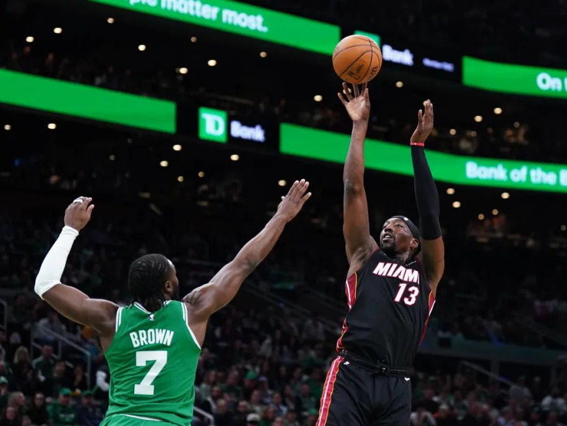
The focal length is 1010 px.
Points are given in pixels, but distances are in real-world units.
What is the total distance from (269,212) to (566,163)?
31.0ft

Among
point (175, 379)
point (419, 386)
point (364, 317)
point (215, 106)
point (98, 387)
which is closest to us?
point (175, 379)

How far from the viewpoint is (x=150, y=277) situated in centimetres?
547

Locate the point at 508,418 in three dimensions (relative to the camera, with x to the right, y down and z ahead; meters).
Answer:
(4.64, 4.24, 20.86)

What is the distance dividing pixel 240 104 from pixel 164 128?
4.64m

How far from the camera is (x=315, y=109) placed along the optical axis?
30.4 m

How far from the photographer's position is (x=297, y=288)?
27.7m

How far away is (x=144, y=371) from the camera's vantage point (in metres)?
5.38

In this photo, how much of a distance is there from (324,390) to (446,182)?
2381cm

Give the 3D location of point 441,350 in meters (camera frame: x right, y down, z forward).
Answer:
(4.29, 3.73, 27.46)

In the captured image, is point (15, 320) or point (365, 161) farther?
point (365, 161)

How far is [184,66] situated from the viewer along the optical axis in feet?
99.7

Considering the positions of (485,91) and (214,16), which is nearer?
(214,16)

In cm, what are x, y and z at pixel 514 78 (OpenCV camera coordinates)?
(721, -420, 3165)

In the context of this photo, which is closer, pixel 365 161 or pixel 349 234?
pixel 349 234

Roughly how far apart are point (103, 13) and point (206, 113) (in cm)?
354

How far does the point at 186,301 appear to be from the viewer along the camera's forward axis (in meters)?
5.64

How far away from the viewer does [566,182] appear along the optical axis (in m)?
31.4

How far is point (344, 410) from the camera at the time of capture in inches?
261

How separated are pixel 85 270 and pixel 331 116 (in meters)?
9.91

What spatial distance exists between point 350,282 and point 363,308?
0.80 ft

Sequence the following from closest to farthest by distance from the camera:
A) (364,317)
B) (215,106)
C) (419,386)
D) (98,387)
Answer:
(364,317)
(98,387)
(419,386)
(215,106)

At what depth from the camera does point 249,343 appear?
22.1 metres
